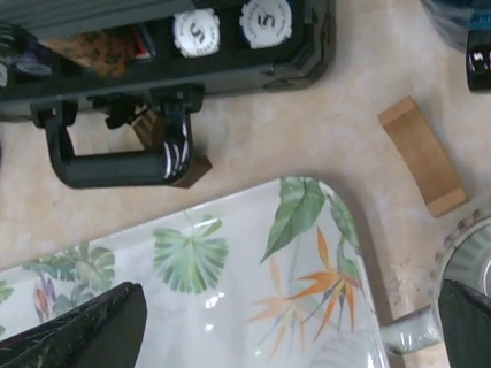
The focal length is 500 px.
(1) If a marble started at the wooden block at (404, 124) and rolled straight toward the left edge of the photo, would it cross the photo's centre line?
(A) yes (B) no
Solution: A
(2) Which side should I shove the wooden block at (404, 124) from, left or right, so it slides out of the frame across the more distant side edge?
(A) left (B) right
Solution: B
